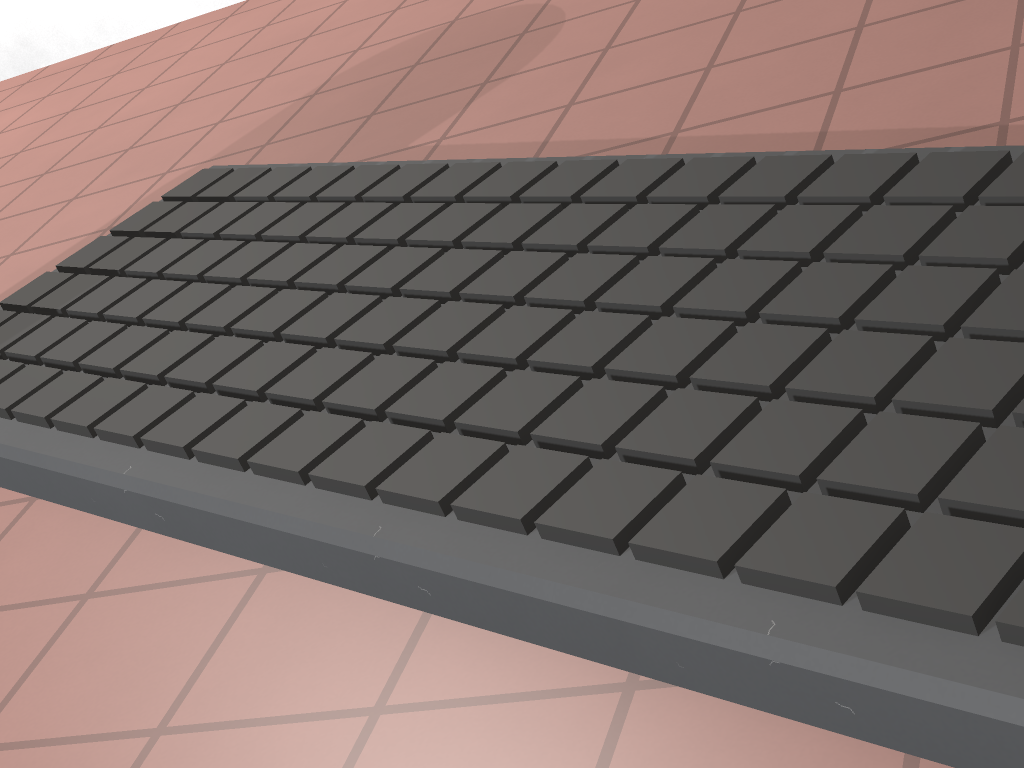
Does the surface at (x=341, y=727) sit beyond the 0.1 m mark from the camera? Yep
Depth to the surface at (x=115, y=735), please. 0.270 m
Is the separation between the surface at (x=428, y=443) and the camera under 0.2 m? Nope
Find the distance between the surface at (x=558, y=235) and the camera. 0.334 m
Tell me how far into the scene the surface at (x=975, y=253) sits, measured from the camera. 0.261 m
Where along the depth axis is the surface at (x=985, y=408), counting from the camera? 0.223 m
